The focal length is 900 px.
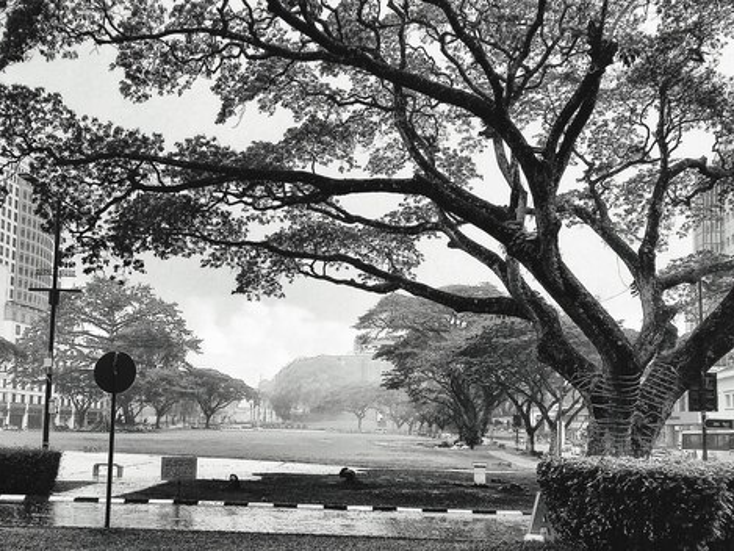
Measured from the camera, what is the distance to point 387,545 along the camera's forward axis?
35.5 feet

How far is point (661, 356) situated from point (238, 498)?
876 centimetres

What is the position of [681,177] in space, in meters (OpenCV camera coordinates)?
(7.34, -2.29, 21.41)

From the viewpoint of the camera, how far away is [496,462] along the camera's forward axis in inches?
1618

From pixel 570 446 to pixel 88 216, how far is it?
47.9 metres

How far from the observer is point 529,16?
16.9 meters

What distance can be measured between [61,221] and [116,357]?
14.5 ft

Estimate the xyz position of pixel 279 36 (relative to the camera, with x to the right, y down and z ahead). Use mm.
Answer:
(-1612, -4386, 16490)

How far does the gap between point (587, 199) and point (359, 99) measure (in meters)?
6.72

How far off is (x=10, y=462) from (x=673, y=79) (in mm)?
14939

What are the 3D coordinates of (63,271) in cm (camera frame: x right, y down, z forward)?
(-673, -9, 1968)

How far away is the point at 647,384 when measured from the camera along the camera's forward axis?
16.7 meters

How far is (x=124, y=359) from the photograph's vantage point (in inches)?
503

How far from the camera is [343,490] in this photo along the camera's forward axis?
2092cm

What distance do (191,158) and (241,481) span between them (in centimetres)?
1035

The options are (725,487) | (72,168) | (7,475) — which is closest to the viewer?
(725,487)

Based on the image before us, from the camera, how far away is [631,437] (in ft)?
52.3

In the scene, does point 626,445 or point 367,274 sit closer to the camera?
point 626,445

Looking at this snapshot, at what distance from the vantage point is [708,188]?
20.5 metres

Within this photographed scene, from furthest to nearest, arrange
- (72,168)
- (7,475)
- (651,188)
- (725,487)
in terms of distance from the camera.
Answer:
(651,188) → (7,475) → (72,168) → (725,487)

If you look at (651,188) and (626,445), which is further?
(651,188)

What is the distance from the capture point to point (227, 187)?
17.0 m

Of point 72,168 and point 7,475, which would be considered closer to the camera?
point 72,168
